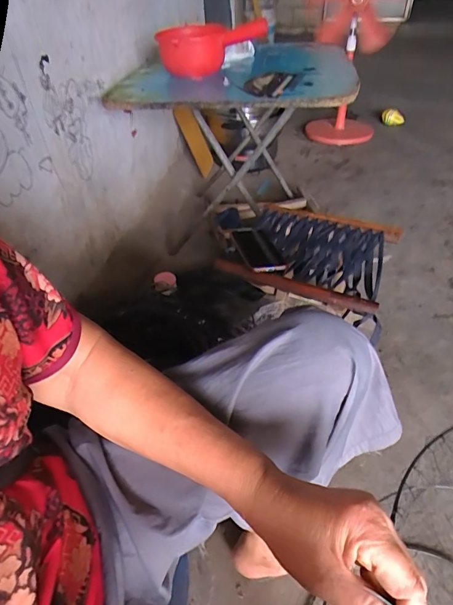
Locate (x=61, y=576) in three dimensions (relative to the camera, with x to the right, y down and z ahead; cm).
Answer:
(-12.1, 20.1, 28.8)

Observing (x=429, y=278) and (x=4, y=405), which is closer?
(x=4, y=405)

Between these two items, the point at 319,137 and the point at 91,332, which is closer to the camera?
the point at 91,332

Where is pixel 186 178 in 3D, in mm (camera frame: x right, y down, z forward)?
(-155, -480, 1528)

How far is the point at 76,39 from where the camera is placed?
829 millimetres

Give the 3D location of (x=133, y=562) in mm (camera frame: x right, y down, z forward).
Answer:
(-90, 250, 378)

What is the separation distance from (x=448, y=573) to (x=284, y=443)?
483 millimetres

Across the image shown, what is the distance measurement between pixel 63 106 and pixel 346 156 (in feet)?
4.288

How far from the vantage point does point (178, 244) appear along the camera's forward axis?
1.229 metres

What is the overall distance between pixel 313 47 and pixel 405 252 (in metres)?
0.638

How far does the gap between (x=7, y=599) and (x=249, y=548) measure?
15.77 inches

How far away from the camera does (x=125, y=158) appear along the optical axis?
1.079 metres

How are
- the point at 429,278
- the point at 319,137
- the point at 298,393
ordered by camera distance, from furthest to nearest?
the point at 319,137 → the point at 429,278 → the point at 298,393

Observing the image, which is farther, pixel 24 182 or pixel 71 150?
pixel 71 150

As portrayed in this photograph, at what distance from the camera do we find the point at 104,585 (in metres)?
0.325

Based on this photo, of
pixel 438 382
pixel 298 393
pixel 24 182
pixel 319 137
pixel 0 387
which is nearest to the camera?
pixel 0 387

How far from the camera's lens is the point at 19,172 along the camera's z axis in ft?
2.291

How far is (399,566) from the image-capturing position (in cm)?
22.9

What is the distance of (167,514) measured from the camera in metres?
0.370

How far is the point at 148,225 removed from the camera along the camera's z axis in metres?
1.253

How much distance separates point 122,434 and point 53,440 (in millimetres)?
115

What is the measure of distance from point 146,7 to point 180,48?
30.8 centimetres

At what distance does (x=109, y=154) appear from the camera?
982 millimetres
